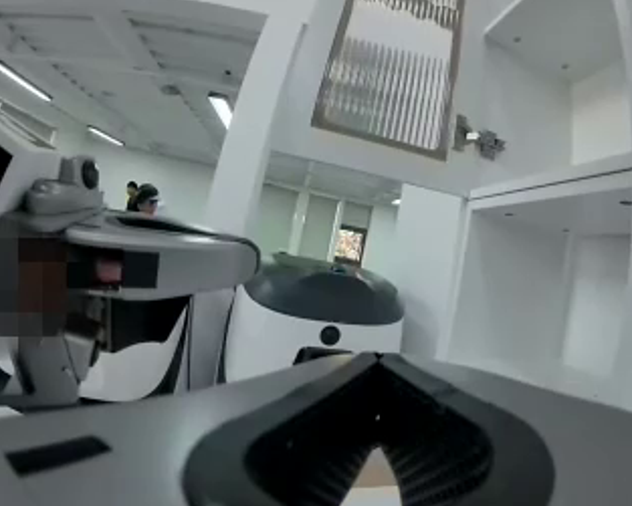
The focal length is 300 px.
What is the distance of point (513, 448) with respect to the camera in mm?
51

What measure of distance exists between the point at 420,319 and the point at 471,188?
0.756 metres

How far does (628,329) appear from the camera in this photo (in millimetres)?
154

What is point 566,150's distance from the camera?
43.5 centimetres

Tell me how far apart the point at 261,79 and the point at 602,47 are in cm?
152.0

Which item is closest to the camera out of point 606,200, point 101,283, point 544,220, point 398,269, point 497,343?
point 101,283

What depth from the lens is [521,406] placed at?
0.214ft

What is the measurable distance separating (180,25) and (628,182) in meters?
2.903

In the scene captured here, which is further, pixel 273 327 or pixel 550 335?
pixel 273 327

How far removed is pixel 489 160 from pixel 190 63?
3.183 metres

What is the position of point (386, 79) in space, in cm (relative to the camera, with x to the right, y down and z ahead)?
(9.9, -26.1, 40.4)

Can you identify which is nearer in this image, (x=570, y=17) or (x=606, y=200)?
(x=606, y=200)

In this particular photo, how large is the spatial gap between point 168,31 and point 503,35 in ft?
9.133

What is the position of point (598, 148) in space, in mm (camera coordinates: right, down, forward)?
(496, -177, 375)

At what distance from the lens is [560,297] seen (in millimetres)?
432

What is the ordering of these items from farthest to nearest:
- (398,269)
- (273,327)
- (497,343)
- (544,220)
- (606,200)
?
(398,269), (273,327), (497,343), (544,220), (606,200)

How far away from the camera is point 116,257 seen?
0.148 m

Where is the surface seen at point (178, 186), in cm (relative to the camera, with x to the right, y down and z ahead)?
(-241.2, -109.8, 519.0)

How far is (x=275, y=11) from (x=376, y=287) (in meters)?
1.642

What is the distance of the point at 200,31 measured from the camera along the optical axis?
2.069 metres

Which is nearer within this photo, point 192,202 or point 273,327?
point 273,327

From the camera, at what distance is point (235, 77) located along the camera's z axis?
8.969 feet

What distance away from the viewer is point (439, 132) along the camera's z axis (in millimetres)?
410
